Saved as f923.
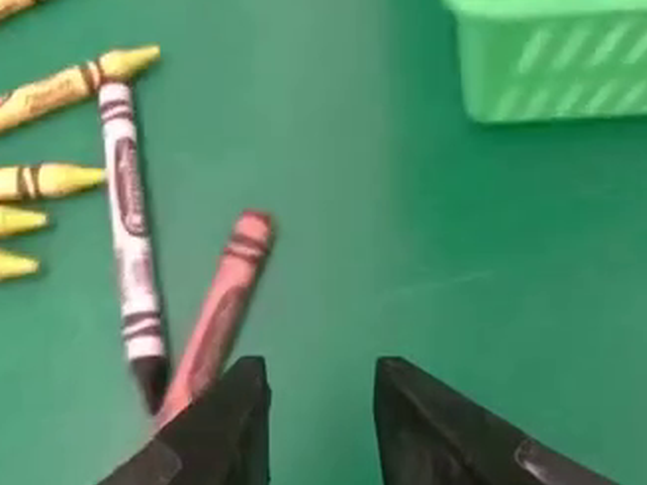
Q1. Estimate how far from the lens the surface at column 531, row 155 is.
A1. 16.6cm

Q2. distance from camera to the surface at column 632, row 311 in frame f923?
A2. 15.0cm

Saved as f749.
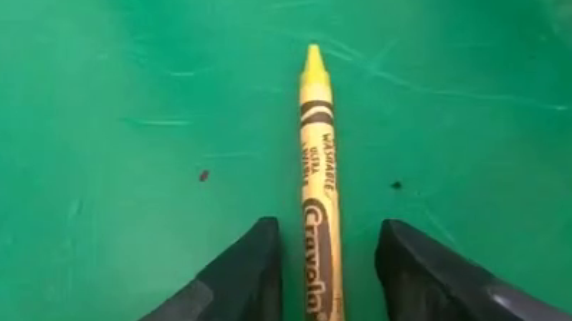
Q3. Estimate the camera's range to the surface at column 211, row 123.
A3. 12.0cm

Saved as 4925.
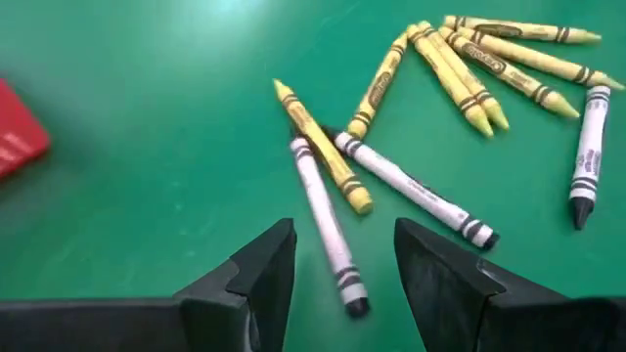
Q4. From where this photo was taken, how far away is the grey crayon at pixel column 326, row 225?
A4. 13.5cm

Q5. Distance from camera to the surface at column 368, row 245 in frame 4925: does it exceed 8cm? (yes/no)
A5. Yes

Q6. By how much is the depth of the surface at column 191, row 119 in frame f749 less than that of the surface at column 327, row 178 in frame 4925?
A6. 3.3cm

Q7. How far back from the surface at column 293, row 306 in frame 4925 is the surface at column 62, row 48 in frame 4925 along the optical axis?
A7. 9.2cm

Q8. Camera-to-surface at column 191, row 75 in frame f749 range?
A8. 12.6cm

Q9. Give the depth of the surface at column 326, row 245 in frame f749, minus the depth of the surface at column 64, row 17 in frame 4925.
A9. -13.7cm

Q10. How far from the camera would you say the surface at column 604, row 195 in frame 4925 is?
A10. 14.5cm

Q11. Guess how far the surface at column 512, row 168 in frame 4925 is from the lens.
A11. 15.5cm

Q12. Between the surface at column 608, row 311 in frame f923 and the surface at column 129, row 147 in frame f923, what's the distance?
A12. 12.3cm

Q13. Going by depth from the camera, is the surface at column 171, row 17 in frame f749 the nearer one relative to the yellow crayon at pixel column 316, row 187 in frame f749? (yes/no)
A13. No

